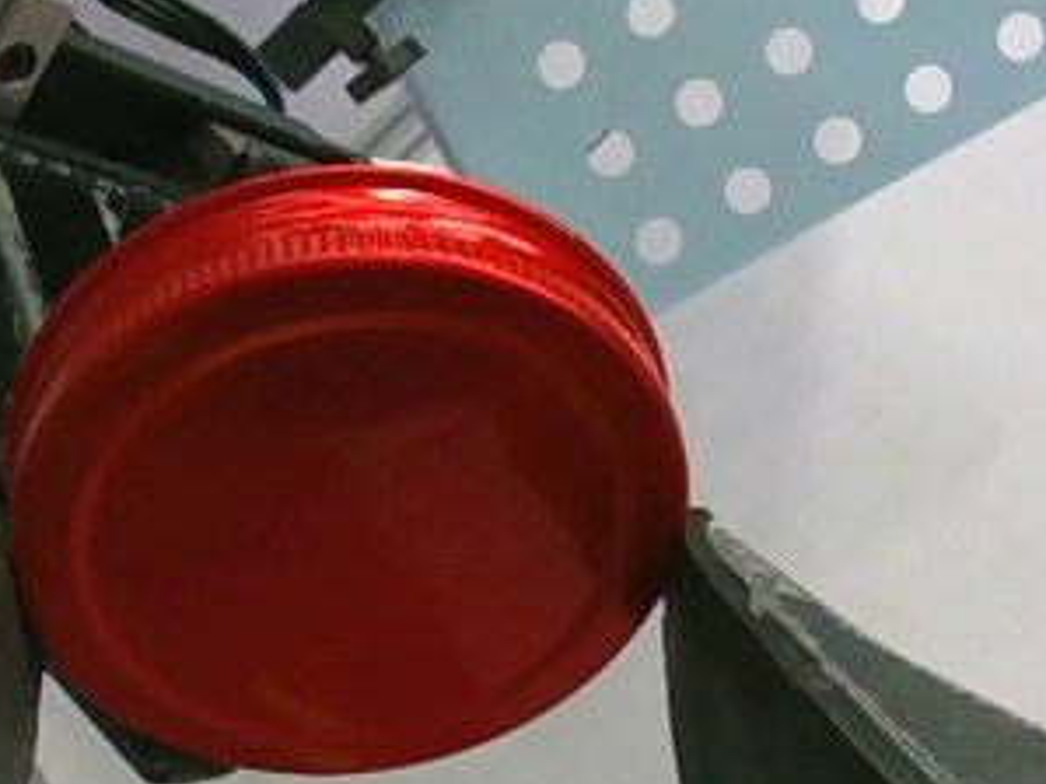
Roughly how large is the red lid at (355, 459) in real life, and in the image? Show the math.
Physical size ≈ 6.2 cm
Opposite edges: (45, 646), (636, 291)
Apparent size = √((636 − 45)² + (646 − 291)²) = 689 px
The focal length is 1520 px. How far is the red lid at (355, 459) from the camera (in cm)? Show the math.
Distance = focal length × physical size ÷ apparent size = 1520 × 6.2 ÷ 689 = 13.7 cm
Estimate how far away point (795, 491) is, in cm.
82.0
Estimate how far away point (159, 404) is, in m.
0.13
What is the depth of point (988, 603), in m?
0.76
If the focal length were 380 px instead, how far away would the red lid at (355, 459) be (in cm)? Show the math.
Distance = focal length × physical size ÷ apparent size = 380 × 6.2 ÷ 689 = 3.4 cm
